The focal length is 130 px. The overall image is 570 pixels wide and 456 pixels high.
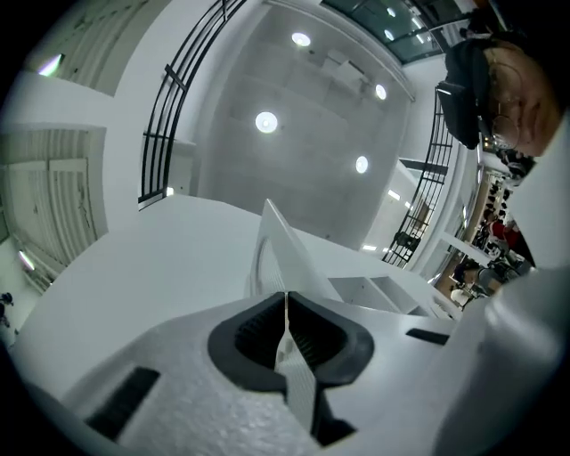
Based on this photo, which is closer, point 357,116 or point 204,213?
point 204,213

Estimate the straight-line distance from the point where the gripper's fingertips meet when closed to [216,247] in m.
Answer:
1.011

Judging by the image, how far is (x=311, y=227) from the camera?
513.4 centimetres

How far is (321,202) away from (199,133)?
4246 mm

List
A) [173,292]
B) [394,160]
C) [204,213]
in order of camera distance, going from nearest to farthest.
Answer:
[173,292], [204,213], [394,160]

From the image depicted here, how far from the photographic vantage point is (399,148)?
400.3cm

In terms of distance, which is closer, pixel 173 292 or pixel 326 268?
pixel 173 292

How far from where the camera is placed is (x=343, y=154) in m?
4.015

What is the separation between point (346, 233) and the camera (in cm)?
525.9

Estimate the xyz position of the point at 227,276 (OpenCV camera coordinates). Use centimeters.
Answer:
(-33.9, 29.5, 73.2)

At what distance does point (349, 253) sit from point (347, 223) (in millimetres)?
3854

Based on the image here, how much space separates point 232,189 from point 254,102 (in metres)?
2.630

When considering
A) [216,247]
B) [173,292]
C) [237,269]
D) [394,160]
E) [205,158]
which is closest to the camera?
[173,292]

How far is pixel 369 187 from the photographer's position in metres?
4.613

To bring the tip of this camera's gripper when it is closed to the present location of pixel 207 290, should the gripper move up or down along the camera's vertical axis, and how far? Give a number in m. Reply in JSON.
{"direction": "down", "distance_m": 0.275}

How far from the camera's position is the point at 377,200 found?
4877 mm

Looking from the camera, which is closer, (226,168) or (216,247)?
(216,247)

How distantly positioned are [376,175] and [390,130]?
1.943 meters

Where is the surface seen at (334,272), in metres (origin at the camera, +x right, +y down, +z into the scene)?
(0.439, 0.404, 1.122)

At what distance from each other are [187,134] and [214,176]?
1555 millimetres

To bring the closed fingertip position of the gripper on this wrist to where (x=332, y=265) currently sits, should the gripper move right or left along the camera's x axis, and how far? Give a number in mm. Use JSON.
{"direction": "right", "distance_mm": 449}

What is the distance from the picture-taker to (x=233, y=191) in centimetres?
401.4

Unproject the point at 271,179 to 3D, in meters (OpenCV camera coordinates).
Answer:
(-0.439, -1.507, 4.120)

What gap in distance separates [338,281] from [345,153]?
4685mm

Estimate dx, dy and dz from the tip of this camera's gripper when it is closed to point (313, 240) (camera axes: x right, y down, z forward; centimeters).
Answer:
(35.1, 12.8, 158.0)

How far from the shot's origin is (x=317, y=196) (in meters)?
4.608

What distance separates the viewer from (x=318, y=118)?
340.5 centimetres
